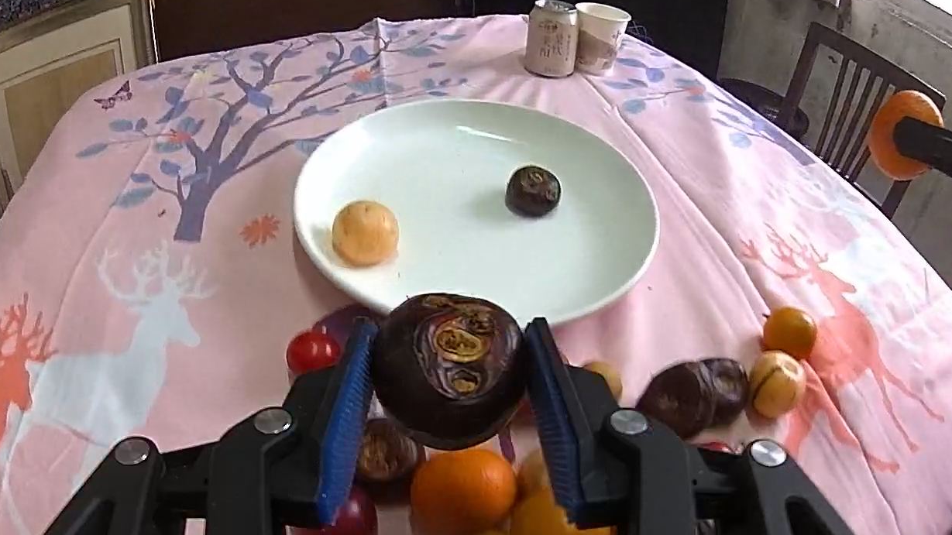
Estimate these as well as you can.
- First claim: the paper cup is nearer the camera than the dark purple fruit at x=448, y=377. Second claim: the dark purple fruit at x=448, y=377 is nearer the camera than the paper cup. Which is false, the second claim or the first claim?
A: the second claim
B: the first claim
- B
- If objects were handed over in order from the top of the image to the bottom, which of the dark purple fruit at x=448, y=377 or the paper cup would be handed over first?
A: the dark purple fruit
B: the paper cup
- B
- Panning a tight window horizontally from the paper cup toward the dark purple fruit at x=448, y=377: is that a pan to the right or left?
A: left
B: right
- A
- If the column index for the paper cup were accidentally copied from the dark purple fruit at x=448, y=377, would it be too large or too small, with columns numbered left to right?
A: too small
B: too large
- A
